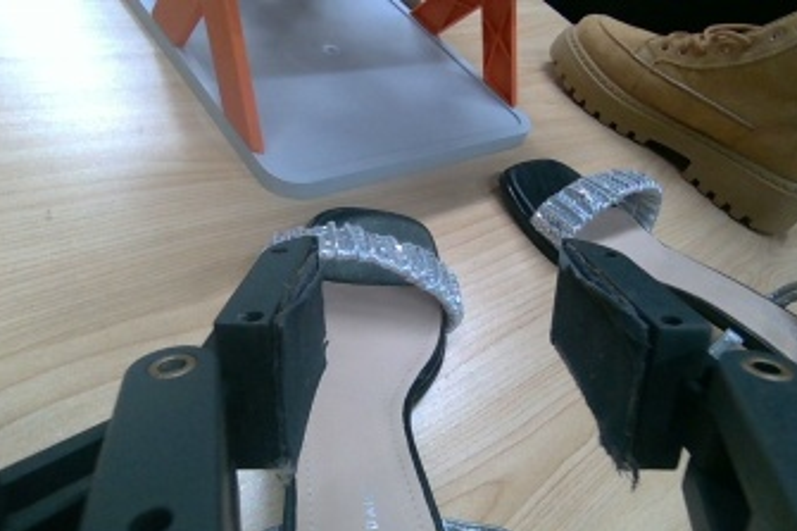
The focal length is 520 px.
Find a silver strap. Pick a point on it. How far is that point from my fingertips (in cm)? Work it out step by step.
Where the fingertips would meet: at (429, 263), depth: about 10.8 cm
Silver strap: at (348, 244), depth: about 22.1 cm
Ahead = object depth - fingertip depth = 22.1 - 10.8 = 11.3 cm
Right of the fingertips: about -2.9 cm
Down from the fingertips: about -1.3 cm
Total distance = sqrt(ahead^2 + right^2 + down^2) = sqrt(11.3^2 + (-2.9)^2 + (-1.3)^2) = 11.7 cm
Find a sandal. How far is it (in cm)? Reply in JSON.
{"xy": [560, 203], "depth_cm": 32.5}
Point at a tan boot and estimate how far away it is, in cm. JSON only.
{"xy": [748, 98], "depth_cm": 41.3}
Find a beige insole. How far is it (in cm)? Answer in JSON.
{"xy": [362, 525], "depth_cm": 15.6}
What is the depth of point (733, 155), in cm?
44.2
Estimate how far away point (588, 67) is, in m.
0.485
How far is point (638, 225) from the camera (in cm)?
36.9
